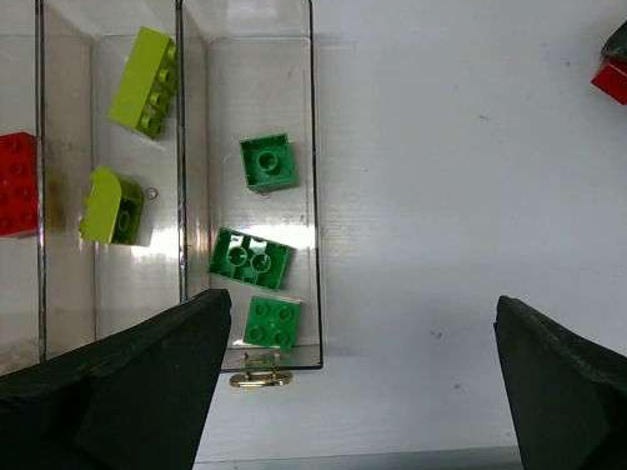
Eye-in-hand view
Input: Tracing a straight line with your finger from the green brick at [245, 258] toward the red lego at [9, 154], do you move right or left?
[1] right
[2] left
Output: [2]
Input: As the camera sees it, on which side, left or right, is the red lego at [9, 154] free to be touched without a sideways swipe also catching the small green lego at [143, 101]?
[1] right
[2] left
Output: [2]
Input: Cropping slivers off the image's lower edge, which object is lost sooner, the small green lego at [143, 101] or the green brick at [245, 258]?
[1] the green brick
[2] the small green lego
Output: [1]
Input: If a wiper moved rightward across the whole photo, which would it pass later, the green brick at [245, 258] or the small green lego at [143, 101]?
[1] the green brick
[2] the small green lego
Output: [1]
